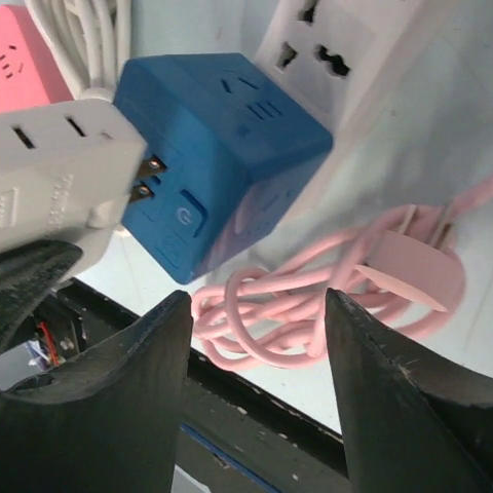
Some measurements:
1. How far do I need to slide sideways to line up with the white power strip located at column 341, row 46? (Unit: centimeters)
3.0 cm right, roughly.
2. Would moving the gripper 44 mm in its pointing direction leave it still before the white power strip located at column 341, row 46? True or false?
true
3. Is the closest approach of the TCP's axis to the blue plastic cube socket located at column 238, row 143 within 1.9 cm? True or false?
false
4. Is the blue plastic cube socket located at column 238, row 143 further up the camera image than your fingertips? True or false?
True.
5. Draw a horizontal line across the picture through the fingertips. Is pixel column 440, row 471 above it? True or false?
False.
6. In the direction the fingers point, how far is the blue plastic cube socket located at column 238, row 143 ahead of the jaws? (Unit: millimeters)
The blue plastic cube socket located at column 238, row 143 is 32 mm ahead.
